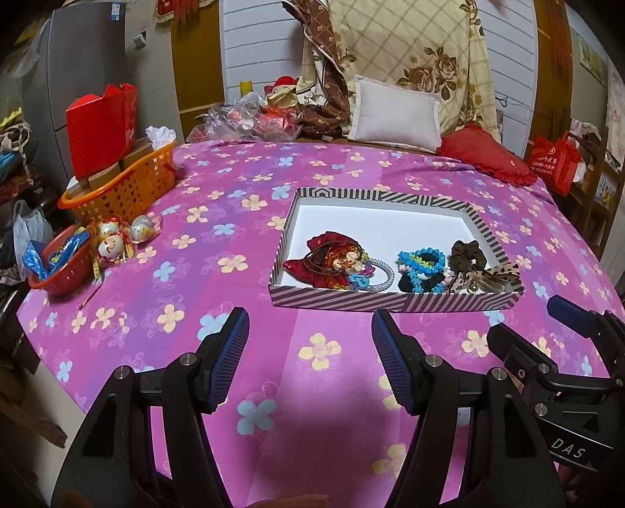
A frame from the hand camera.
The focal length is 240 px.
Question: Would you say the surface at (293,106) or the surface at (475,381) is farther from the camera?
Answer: the surface at (293,106)

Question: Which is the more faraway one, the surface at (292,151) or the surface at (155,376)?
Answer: the surface at (292,151)

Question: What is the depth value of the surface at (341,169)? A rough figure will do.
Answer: approximately 57 cm

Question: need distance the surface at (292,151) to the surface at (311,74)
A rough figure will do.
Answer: approximately 55 cm

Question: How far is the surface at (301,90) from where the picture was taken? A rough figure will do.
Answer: approximately 90 cm

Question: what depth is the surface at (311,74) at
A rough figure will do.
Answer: approximately 88 cm

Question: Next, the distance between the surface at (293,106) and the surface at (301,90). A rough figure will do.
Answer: approximately 9 cm

